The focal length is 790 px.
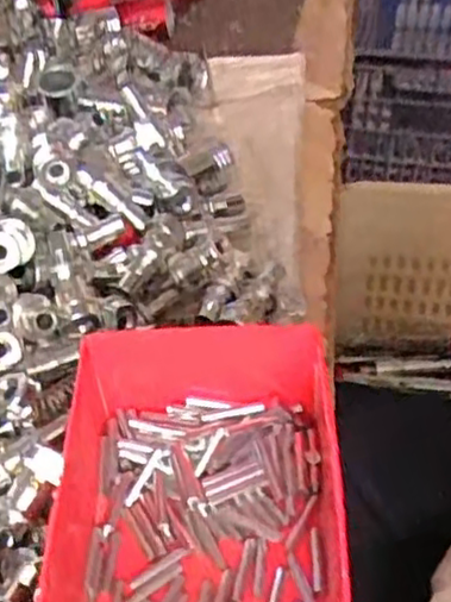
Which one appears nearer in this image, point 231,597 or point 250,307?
point 231,597

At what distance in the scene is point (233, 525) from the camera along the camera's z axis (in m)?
0.319

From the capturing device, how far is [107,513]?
0.326 metres

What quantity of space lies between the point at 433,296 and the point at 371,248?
11.4cm

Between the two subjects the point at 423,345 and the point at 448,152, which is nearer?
the point at 423,345

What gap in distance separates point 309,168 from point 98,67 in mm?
155

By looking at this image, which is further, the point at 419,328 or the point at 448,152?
the point at 448,152

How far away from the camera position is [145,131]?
0.478 metres

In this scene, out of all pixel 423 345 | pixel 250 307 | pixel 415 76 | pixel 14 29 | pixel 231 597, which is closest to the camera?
pixel 231 597

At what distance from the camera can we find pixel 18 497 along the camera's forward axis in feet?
0.971

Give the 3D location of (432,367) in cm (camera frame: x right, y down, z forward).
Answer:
(26.1, 8.8, 104.5)

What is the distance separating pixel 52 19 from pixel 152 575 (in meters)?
0.398

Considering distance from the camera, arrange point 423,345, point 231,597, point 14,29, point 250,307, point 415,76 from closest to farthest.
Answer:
1. point 231,597
2. point 250,307
3. point 14,29
4. point 423,345
5. point 415,76

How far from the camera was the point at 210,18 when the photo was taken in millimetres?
666

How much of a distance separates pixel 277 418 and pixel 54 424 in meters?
0.097

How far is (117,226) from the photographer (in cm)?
41.6

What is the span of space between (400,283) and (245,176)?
60.8cm

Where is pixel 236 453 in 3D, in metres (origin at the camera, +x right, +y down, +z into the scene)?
(0.004, 0.067, 0.340)

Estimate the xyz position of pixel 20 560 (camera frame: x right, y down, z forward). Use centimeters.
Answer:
(-7.8, 10.0, 28.6)

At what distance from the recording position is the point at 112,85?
529mm

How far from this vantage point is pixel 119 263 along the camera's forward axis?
16.44 inches

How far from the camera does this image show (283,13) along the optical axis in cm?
71.2

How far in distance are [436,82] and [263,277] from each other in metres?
1.025
